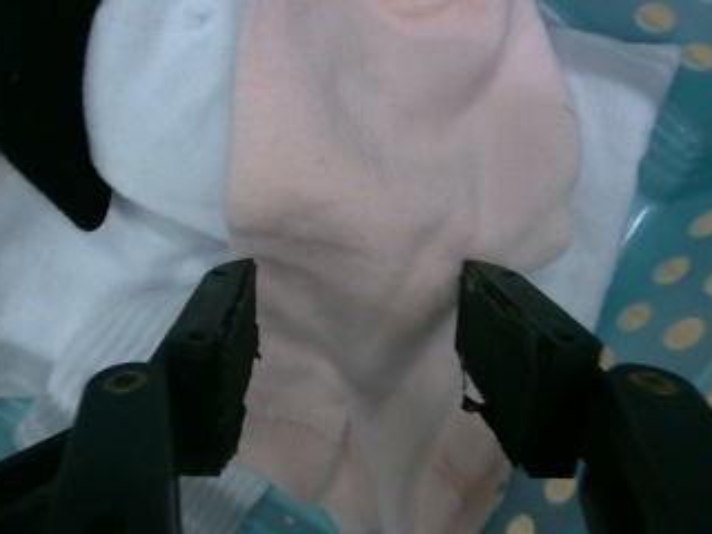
(1) the depth at the point at (61, 145)?
(A) 168 mm
(B) 99 mm
Solution: (B) 99 mm
(2) Need depth of the point at (486, 256) from the camera.
(A) 516 mm
(B) 117 mm
(C) 1083 mm
(D) 245 mm
Solution: (B) 117 mm
(3) In terms of distance to the camera, which is greater: the point at (228, 492) or the point at (50, 136)?
(A) the point at (228, 492)
(B) the point at (50, 136)
Solution: (A) the point at (228, 492)
